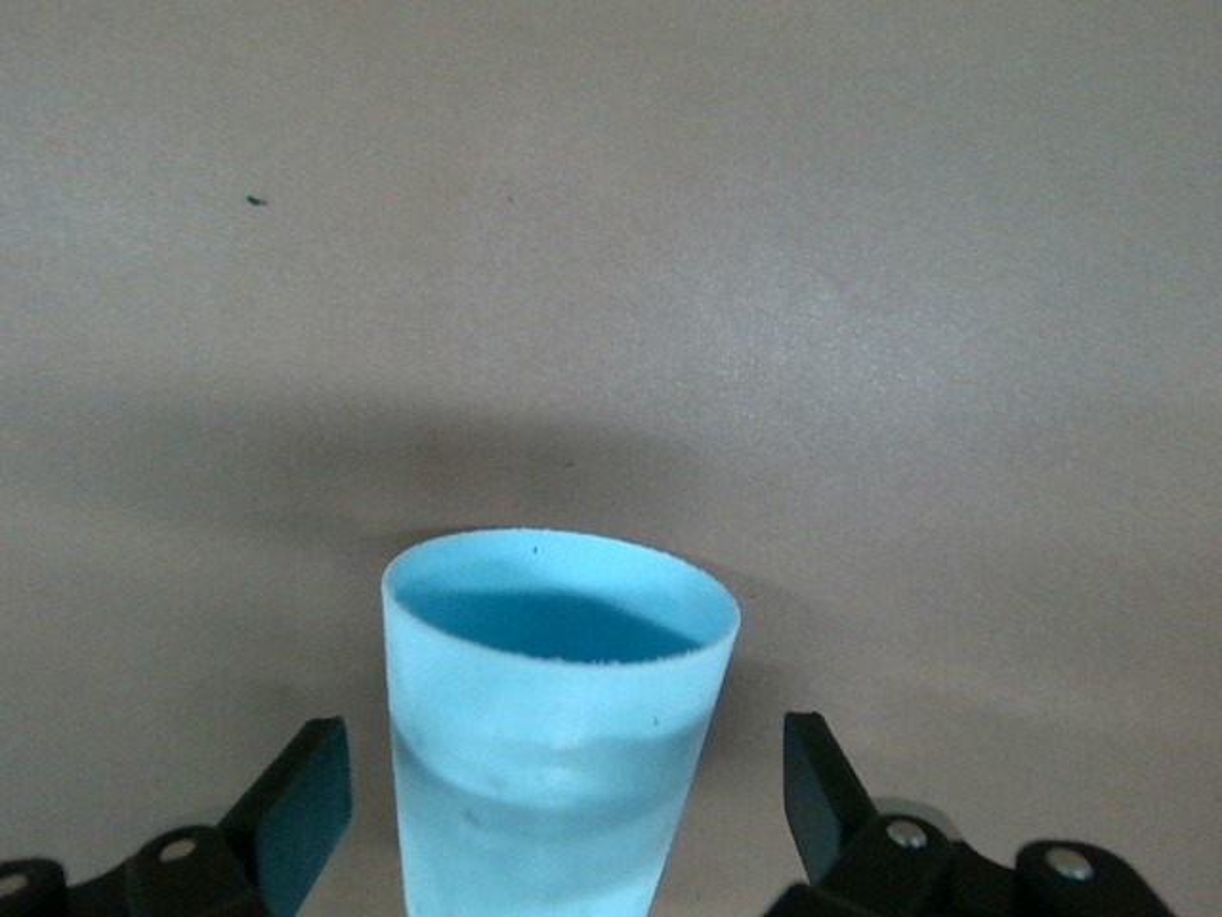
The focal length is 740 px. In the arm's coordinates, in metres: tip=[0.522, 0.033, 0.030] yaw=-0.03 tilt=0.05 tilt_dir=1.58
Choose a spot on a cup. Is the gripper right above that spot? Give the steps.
Cup: at (583, 784)
Spot straight below the gripper: (567, 730)
Offset right in the image ~ 0.005 m
Offset up in the image ~ 0.000 m
Image right, in the arm's axes = (cos(yaw), sin(yaw)) = (cos(-0.03), sin(-0.03)) = (1.000, -0.030)
Image up, in the arm's axes = (-sin(yaw), cos(yaw)) = (0.030, 1.000)
Move = offset right * image right + offset up * image up = 0.005 * (1.000, -0.030) + 0.000 * (0.030, 1.000) = (0.005, 0.000) m
Goal = tip + move = (0.522, 0.033) + (0.005, 0.000) = (0.527, 0.033) m
Distance to move = sqrt(0.005**2 + 0.000**2) = 0.005 m
Lined up (within 0.02 m)? 0.005 < 0.02, so yes
